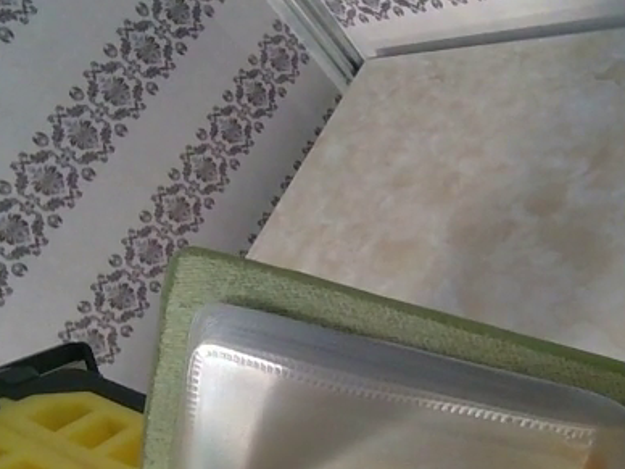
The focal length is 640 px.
point column 350, row 145-point column 248, row 276 closer to camera ... Point column 248, row 276.
farther from camera (point column 227, row 182 vs point column 525, row 221) ... Point column 227, row 182.
point column 303, row 327 z distance from camera ... 3.4 in.
straight-line distance point column 525, row 221 to point column 440, row 390 ... 18.4 in.
proximity winner point column 474, row 49 vs point column 440, row 390 ... Point column 440, row 390.
point column 474, row 49 / point column 350, row 145 distance ... 7.0 in.
est. distance point column 227, row 182 to point column 303, row 327 ... 29.0 in.
